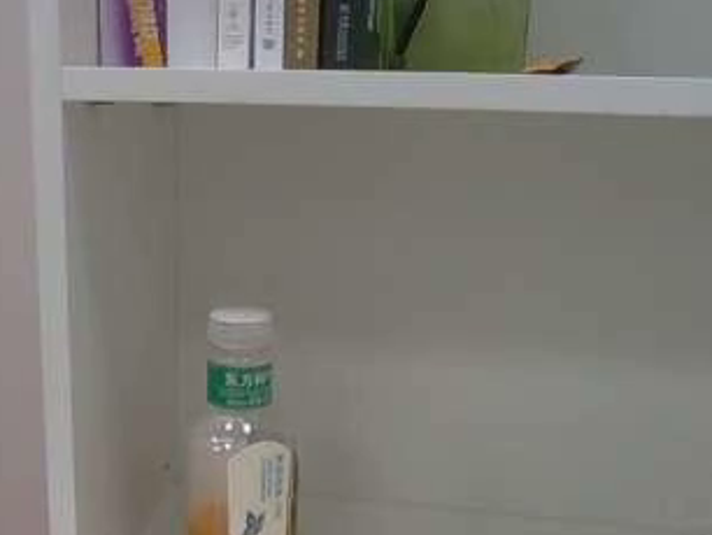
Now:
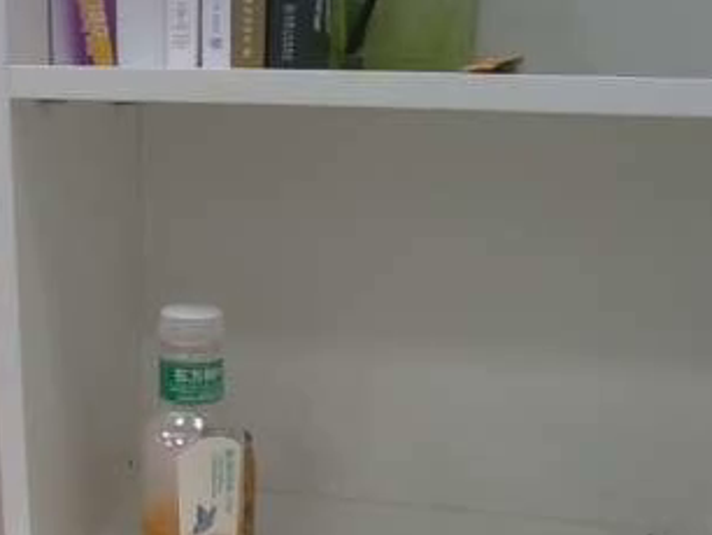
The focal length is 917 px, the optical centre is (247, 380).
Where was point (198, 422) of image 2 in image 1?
[248, 426]
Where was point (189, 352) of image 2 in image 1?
[239, 355]
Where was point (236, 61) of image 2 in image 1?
[289, 62]
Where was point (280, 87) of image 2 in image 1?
[332, 88]
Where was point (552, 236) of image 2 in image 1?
[595, 237]
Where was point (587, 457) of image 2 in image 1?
[628, 460]
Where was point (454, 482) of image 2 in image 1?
[493, 485]
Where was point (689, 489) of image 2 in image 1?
out of view
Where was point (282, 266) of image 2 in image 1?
[321, 268]
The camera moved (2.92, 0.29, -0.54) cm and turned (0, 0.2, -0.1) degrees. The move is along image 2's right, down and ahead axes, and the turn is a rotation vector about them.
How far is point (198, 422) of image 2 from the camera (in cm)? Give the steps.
Same point in image 1: (248, 426)
Lens distortion: small
With the camera's turn undone = (248, 426) rotated by (0, -0.2, 0.1) degrees = (245, 426)
Disparity in x = 245 - 198 = 47 px
Pixels from centre = 245 - 247 = -2 px
Depth = (focal length * move right - pixels from centre * move ahead) / disparity = (917 * 2.92 - (-2) * (-0.54)) / 47 = (2677.64 - 1.08) / 47 = 2676.56 / 47 = 56.9 cm
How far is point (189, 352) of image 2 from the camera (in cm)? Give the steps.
Same point in image 1: (239, 355)
Lens distortion: small
With the camera's turn undone = (239, 355) rotated by (0, -0.2, 0.1) degrees = (236, 355)
Disparity in x = 236 - 189 = 47 px
Pixels from centre = 236 - 247 = -11 px
Depth = (focal length * move right - pixels from centre * move ahead) / disparity = (917 * 2.92 - (-11) * (-0.54)) / 47 = (2677.64 - 5.94) / 47 = 2671.7 / 47 = 56.8 cm
